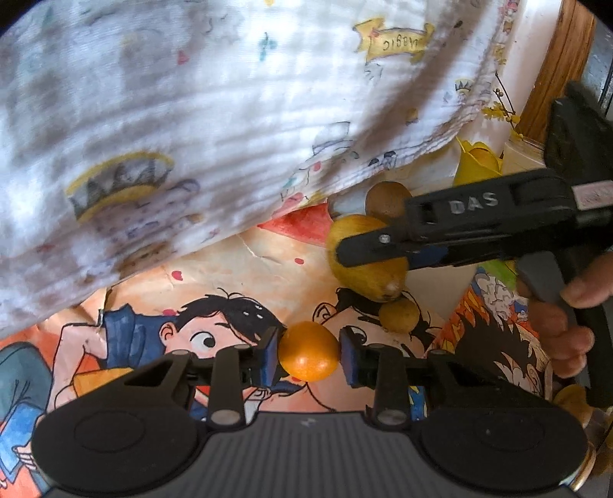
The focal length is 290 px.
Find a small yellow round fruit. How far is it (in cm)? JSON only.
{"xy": [399, 317], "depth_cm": 18.8}
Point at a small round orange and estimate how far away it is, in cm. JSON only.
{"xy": [309, 353], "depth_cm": 13.1}
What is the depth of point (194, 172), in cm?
9.3
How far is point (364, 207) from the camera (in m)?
0.289
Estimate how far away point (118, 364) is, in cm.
12.4
